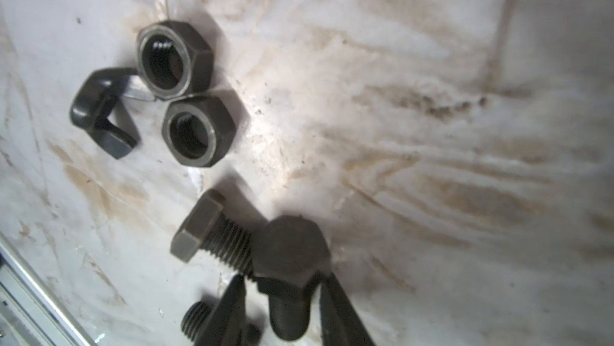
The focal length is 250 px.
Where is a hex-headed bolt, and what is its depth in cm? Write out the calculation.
Pixel: (290, 248)
Edges: (258, 288), (330, 264)
Span in the image = √((330 - 258)² + (288 - 264)²) = 76 px
True span ≈ 2.3 cm
Depth = focal length × true span / span in the image = 250 × 2.3 / 76 = 7.6 cm
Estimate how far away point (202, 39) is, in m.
0.079
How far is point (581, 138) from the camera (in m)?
0.061
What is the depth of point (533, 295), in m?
0.076
